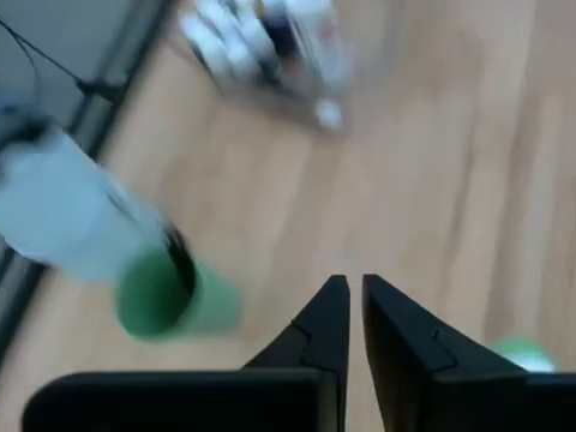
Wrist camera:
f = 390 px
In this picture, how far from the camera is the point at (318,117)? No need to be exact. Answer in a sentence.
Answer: From the lens, the point at (318,117) is about 50 cm away.
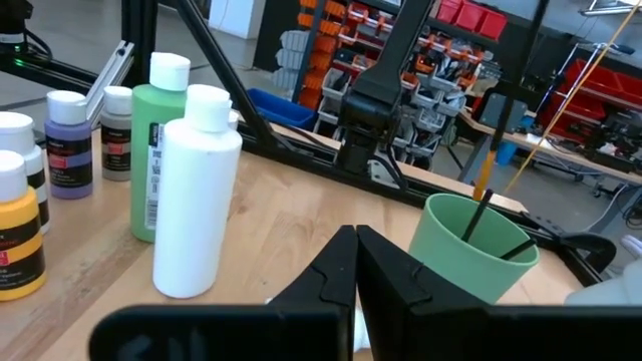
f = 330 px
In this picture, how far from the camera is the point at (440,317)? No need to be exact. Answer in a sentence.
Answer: From the lens, the point at (440,317) is about 5 cm away.
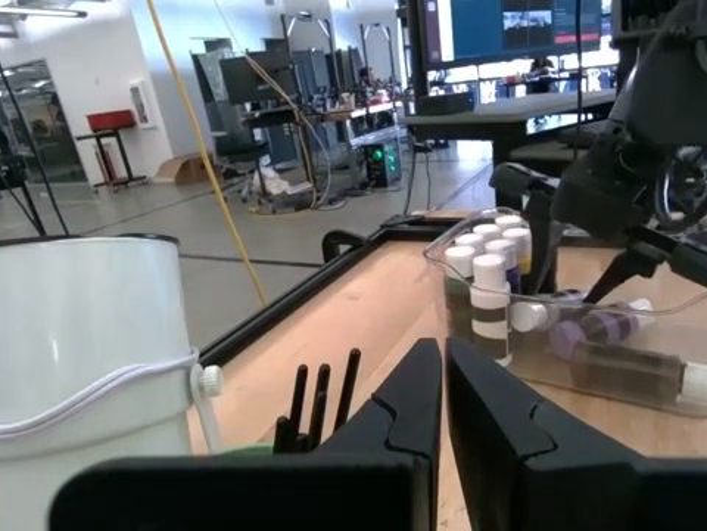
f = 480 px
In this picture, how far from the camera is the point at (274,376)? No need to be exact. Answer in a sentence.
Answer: From the lens, the point at (274,376) is about 47 cm away.
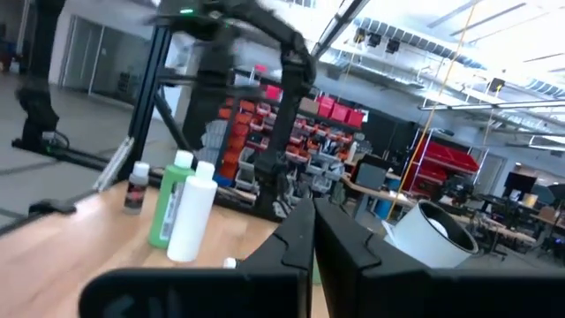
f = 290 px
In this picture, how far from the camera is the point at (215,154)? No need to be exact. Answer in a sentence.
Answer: From the lens, the point at (215,154) is about 267 cm away.
